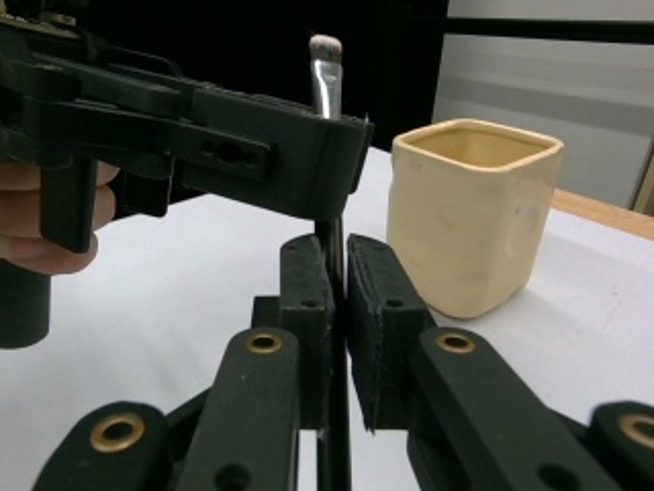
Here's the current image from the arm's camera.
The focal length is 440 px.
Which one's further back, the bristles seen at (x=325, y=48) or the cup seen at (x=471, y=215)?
The cup

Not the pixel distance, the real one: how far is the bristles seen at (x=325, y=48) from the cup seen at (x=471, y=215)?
Approximately 16.2 centimetres

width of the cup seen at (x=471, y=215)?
Approximately 10.0 centimetres

